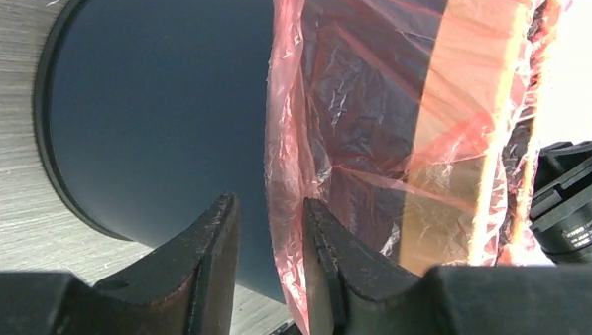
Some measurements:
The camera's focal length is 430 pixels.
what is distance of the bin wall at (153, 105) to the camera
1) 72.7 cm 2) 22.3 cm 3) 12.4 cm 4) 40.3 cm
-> 2
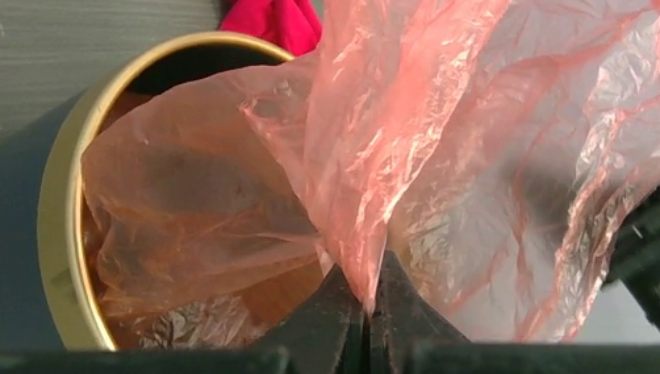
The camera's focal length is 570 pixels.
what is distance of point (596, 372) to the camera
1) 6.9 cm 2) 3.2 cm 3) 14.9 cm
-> 2
